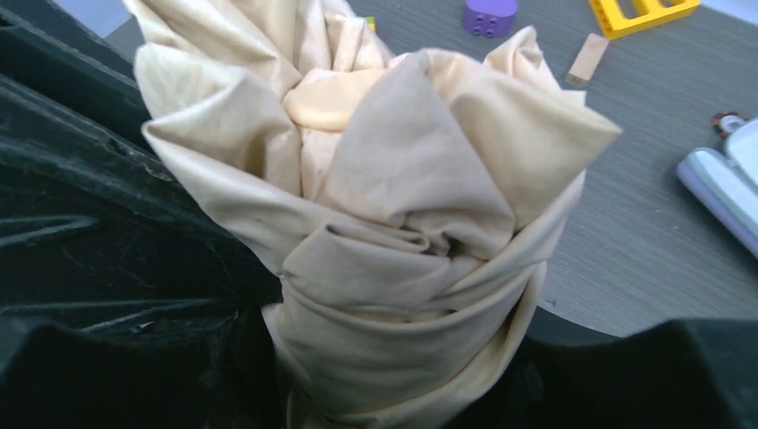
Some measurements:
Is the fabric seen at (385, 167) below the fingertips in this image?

No.

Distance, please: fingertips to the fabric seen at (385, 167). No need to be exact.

About 9 centimeters.

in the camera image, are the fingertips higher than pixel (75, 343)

Yes.

